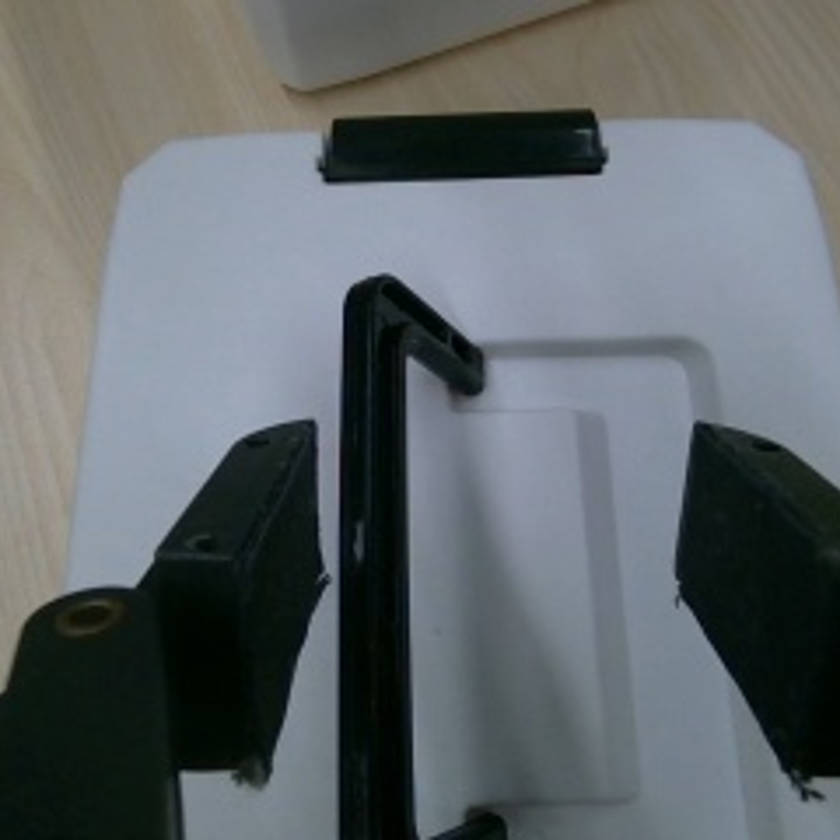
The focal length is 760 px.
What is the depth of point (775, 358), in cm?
17.1
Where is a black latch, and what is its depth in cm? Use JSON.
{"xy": [463, 145], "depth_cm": 18.7}
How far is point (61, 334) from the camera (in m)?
0.209
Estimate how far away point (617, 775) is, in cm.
14.7
